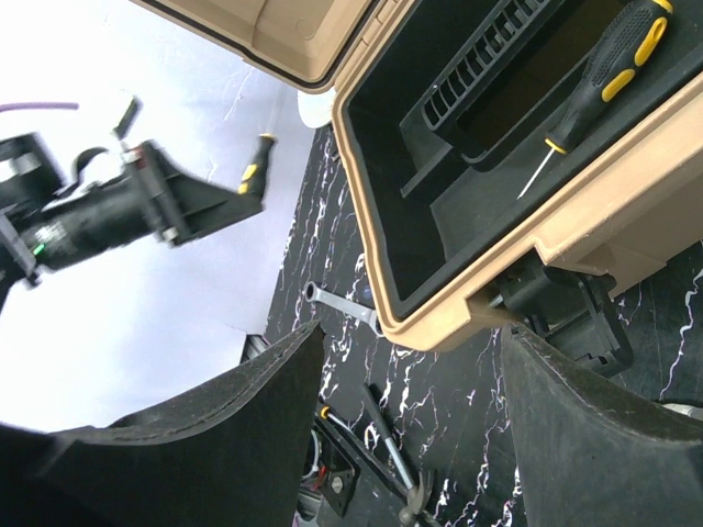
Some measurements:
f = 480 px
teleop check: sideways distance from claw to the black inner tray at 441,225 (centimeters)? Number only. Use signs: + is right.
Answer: 2
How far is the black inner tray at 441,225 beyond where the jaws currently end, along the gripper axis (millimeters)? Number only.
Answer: 164
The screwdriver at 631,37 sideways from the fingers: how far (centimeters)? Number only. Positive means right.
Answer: 11
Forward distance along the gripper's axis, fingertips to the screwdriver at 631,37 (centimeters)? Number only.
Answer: 15
